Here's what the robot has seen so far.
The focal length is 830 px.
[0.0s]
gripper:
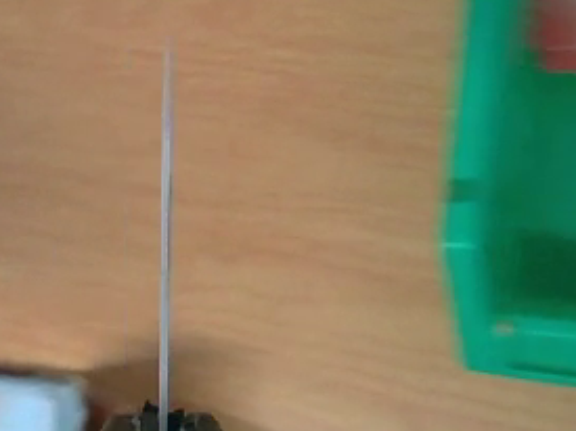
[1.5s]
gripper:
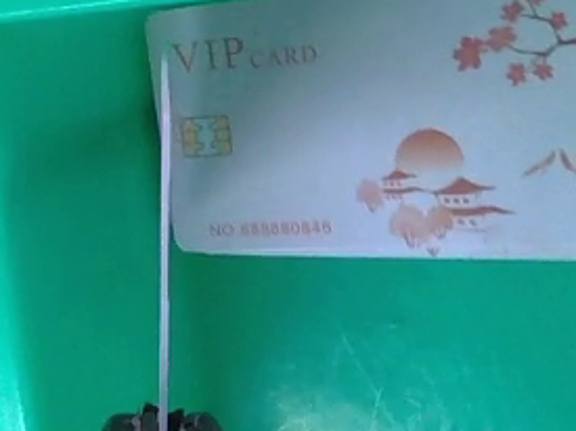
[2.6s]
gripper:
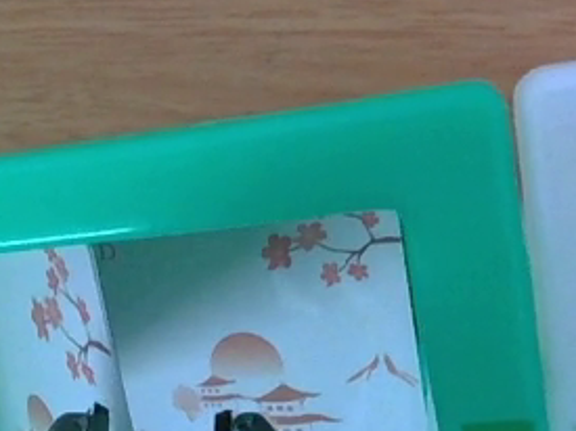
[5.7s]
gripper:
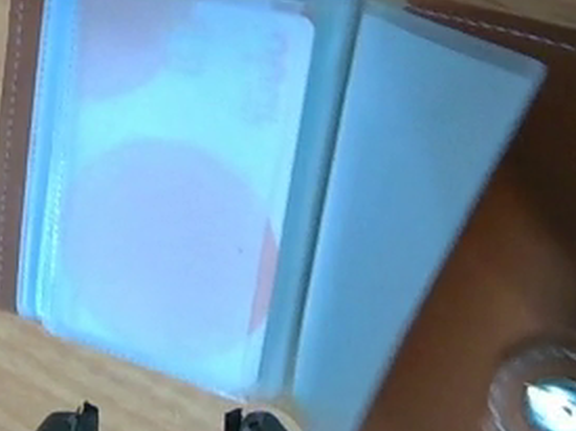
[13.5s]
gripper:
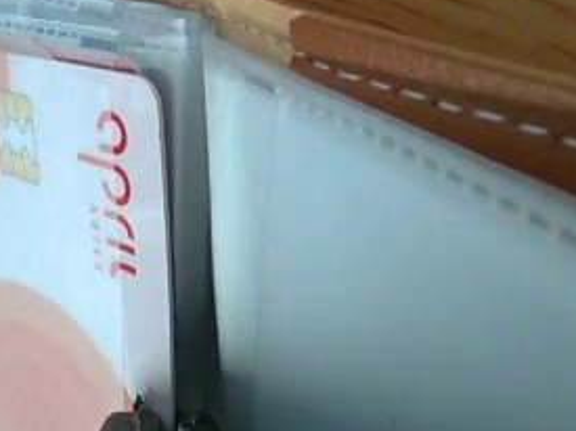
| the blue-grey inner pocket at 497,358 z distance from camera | 2.7 inches. |
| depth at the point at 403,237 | 2.8 inches. |
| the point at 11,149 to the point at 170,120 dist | 1.1 inches. |
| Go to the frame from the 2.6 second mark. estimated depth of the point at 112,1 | 6.1 inches. |
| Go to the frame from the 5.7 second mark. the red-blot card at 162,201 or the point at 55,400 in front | The red-blot card at 162,201. |
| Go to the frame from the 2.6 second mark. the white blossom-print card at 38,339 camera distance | 5.4 inches. |
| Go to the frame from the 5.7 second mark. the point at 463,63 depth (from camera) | 5.3 inches. |
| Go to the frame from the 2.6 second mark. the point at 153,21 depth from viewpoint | 6.1 inches. |
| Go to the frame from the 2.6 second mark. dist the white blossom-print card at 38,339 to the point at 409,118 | 3.5 inches. |
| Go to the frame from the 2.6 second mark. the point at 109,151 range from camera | 3.1 inches. |
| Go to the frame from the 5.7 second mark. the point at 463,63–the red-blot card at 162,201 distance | 3.1 inches. |
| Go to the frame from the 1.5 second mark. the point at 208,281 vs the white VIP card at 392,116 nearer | The white VIP card at 392,116. |
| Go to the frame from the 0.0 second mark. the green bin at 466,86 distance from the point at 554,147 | 3.1 inches. |
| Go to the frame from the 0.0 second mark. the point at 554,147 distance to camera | 12.1 inches. |
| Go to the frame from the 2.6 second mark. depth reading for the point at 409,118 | 3.0 inches. |
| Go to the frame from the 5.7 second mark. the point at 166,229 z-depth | 7.4 inches. |
